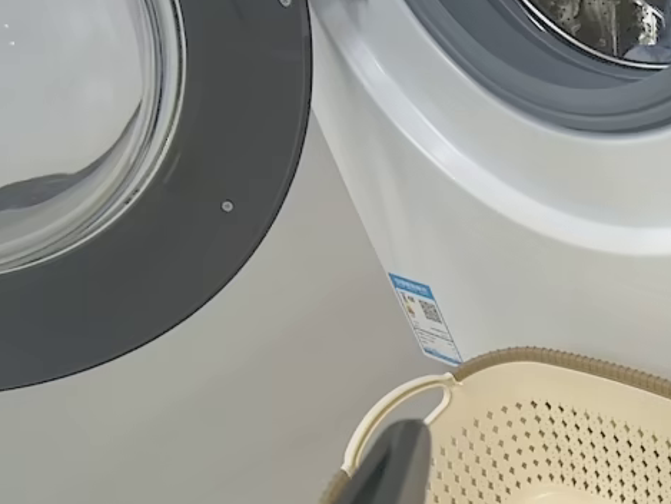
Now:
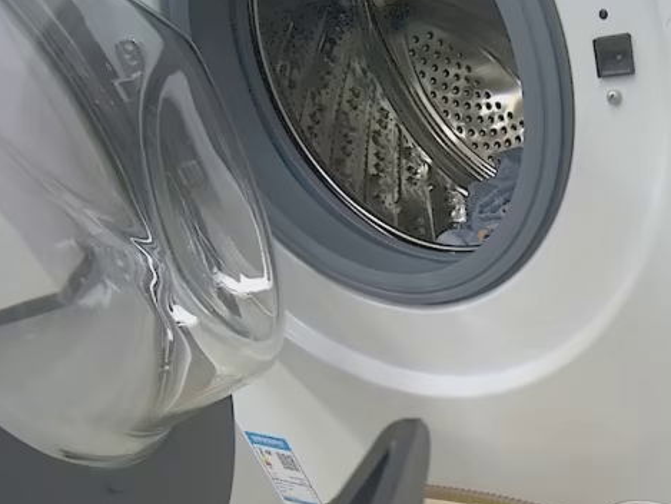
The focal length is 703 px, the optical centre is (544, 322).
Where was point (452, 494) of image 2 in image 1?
[608, 369]
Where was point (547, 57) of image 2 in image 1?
out of view
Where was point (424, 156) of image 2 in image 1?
out of view
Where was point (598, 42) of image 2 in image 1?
out of view
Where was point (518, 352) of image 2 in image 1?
out of view
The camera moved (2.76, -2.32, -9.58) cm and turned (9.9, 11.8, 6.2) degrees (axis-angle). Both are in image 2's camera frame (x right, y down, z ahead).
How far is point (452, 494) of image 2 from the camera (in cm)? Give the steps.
In image 1: (608, 369)
Lens distortion: small
Without the rotation = (608, 369) rotated by (-9.9, -11.8, -6.2) degrees = (474, 495)
Parallax in x = 474 − 452 = 22 px
Pixels from centre = 474 − 544 = -70 px
Depth = (focal length × move right − pixels from centre × move ahead) / parallax = (703 × 2.76 − (-70) × (-9.58)) / 22 = (1940.28 − 670.6) / 22 = 1269.68 / 22 = 57.7 cm
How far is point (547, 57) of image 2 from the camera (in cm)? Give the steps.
In image 1: out of view, so can't triangulate
Estimated depth ≈ 38.8 cm
